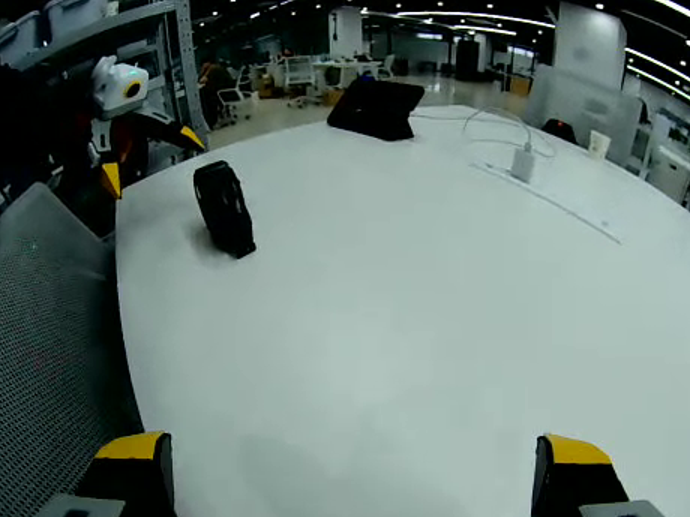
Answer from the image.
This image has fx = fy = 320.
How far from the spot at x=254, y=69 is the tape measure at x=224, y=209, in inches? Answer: 209 inches.
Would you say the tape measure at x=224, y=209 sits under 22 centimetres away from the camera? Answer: No.
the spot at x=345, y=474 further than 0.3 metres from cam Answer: No.
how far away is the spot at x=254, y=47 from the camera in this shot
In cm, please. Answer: 469 centimetres.
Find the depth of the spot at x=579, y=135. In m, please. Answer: 0.83 metres.
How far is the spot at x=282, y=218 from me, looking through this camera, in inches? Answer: 14 inches.
